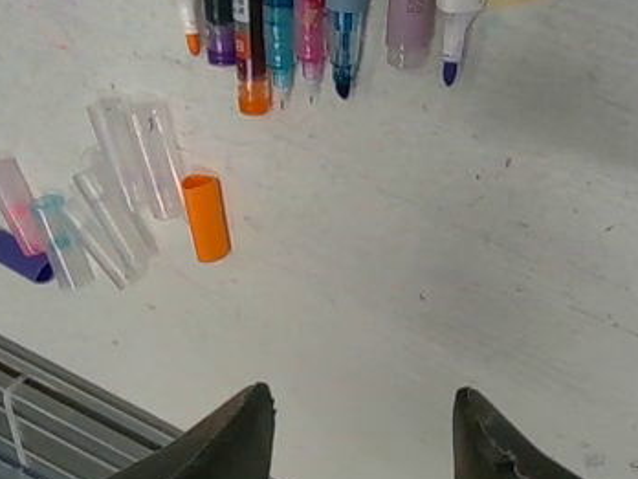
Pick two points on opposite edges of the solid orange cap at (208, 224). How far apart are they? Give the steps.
True size ≈ 3.2 cm
Endpoints: (199, 175), (215, 262)
Apparent size = sqrt((215 - 199)^2 + (262 - 175)^2) = 88 px
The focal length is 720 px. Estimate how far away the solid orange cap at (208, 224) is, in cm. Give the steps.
Distance from the camera = focal length * true size / apparent size = 720 * 3.2 / 88 = 26.2 cm
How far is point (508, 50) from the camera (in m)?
0.191
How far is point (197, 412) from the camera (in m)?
0.334
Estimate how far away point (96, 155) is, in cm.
26.6
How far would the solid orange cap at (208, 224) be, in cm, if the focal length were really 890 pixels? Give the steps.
Distance from the camera = focal length * true size / apparent size = 890 * 3.2 / 88 = 32.4 cm
